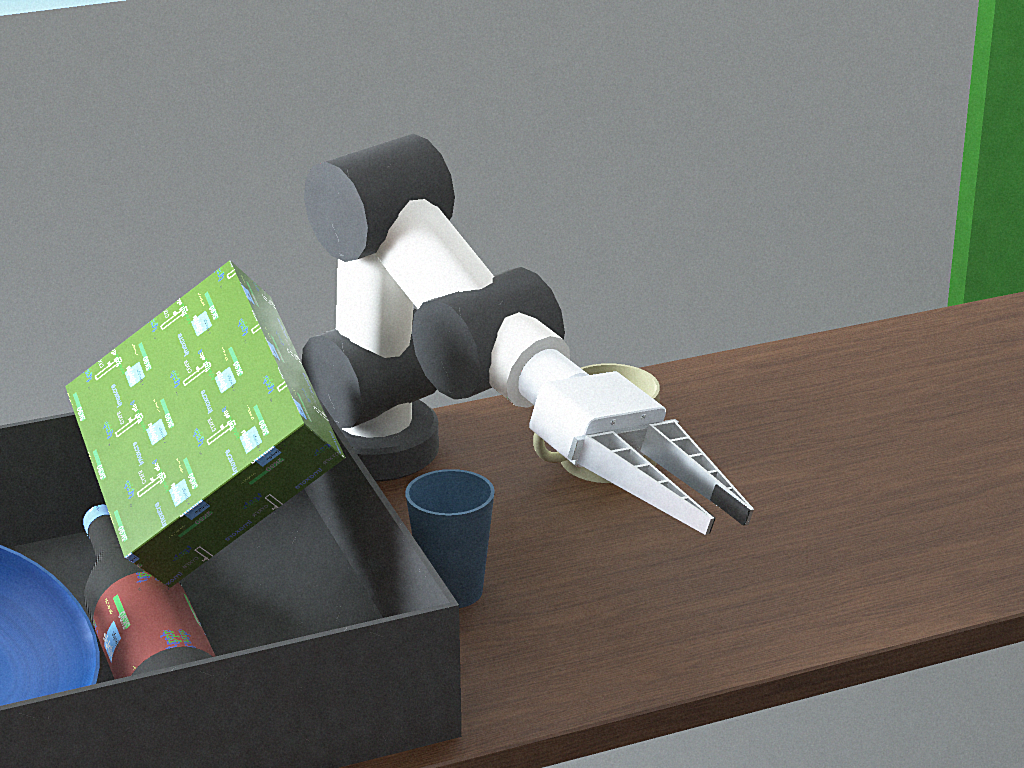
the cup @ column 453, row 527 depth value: 169 cm
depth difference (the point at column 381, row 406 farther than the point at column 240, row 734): 39 cm
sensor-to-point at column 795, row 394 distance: 206 cm
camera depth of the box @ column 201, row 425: 162 cm
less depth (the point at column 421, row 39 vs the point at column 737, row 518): The point at column 737, row 518
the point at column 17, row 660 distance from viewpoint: 156 cm
